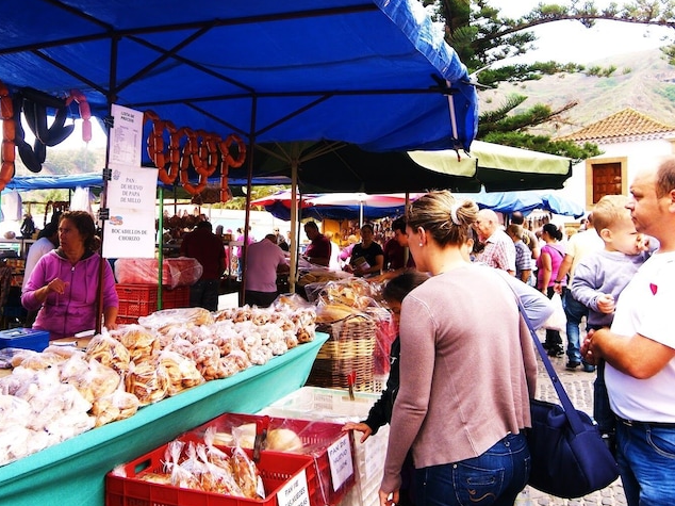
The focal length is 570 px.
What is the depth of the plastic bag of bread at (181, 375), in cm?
250.3
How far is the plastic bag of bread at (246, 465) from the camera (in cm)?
229.5
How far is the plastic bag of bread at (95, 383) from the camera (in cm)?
218.0
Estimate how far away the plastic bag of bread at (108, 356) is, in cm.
249.6
